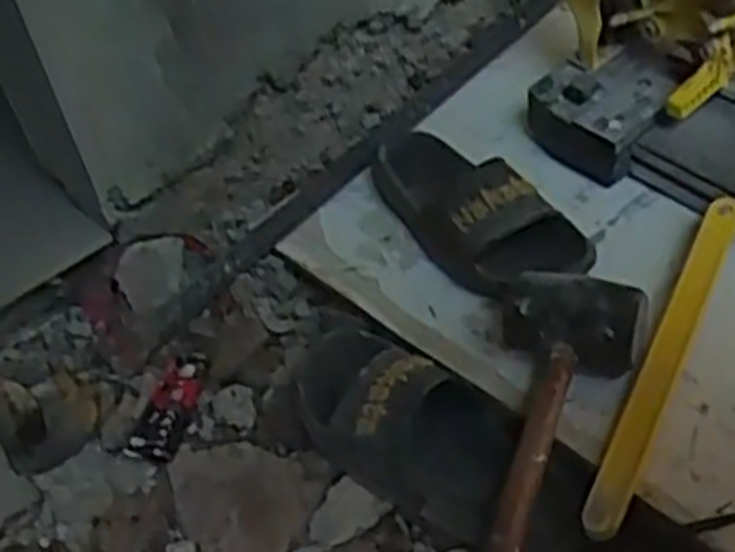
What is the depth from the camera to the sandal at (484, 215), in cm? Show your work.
Edges: (411, 131), (561, 274)
Real size across the line of sight ≈ 19.1 cm
Size in the image = √((561 - 411)² + (274 - 131)²) = 207 px
Focal length ≈ 970 px
Depth = focal length × real size / size in the image = 970 × 19.1 / 207 = 89.5 cm
